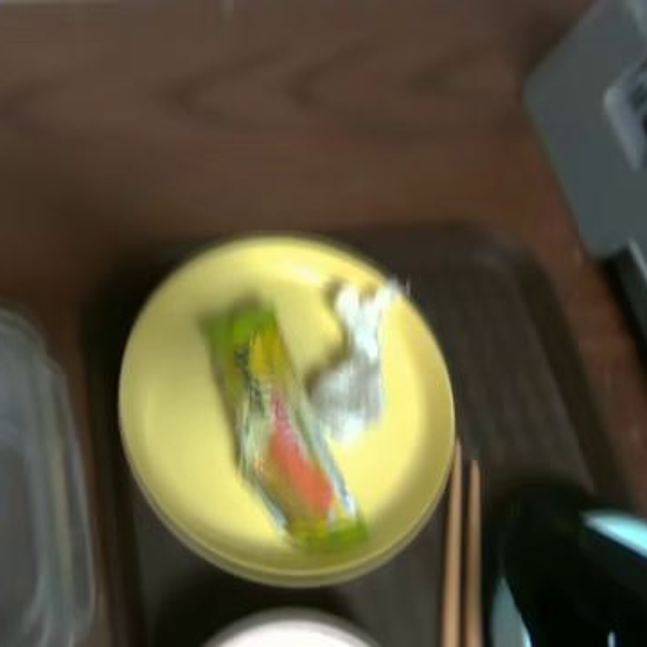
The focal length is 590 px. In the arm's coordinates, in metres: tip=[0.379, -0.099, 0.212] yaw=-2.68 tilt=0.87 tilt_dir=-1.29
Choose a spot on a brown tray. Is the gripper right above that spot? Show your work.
Brown tray: pixel (531, 432)
Going straight down, the gripper lands at: (145, 556)
Gap right in the picture ≈ 0.228 m
Gap up in the picture ≈ 0.073 m
Picture right, in the arm's axes = (cos(yaw), sin(yaw)) = (cos(-2.68), sin(-2.68)) = (-0.895, -0.445)
Picture up, in the arm's axes = (-sin(yaw), cos(yaw)) = (0.445, -0.895)
Move = gap right × picture right + gap up × picture up = 0.228 × (-0.895, -0.445) + 0.073 × (0.445, -0.895) = (-0.172, -0.167) m
New position = tip + move = (0.379, -0.099) + (-0.172, -0.167) = (0.207, -0.266) m
Length of the move = √((-0.172)² + (-0.167)²) = 0.240 m
Lined up (within 0.02 m)? 0.240 ≥ 0.02, so no
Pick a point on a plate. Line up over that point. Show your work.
Plate: pixel (283, 270)
Going straight down, the gripper lands at: (145, 556)
Gap right in the picture ≈ 0.069 m
Gap up in the picture ≈ 0.158 m
Picture right, in the arm's axes = (cos(yaw), sin(yaw)) = (cos(-2.68), sin(-2.68)) = (-0.895, -0.445)
Picture up, in the arm's axes = (-sin(yaw), cos(yaw)) = (0.445, -0.895)
Move = gap right × picture right + gap up × picture up = 0.069 × (-0.895, -0.445) + 0.158 × (0.445, -0.895) = (0.009, -0.172) m
New position = tip + move = (0.379, -0.099) + (0.009, -0.172) = (0.388, -0.271) m
Length of the move = √(0.009² + (-0.172)²) = 0.172 m
Lined up already (within 0.02 m)? 0.172 ≥ 0.02, so no
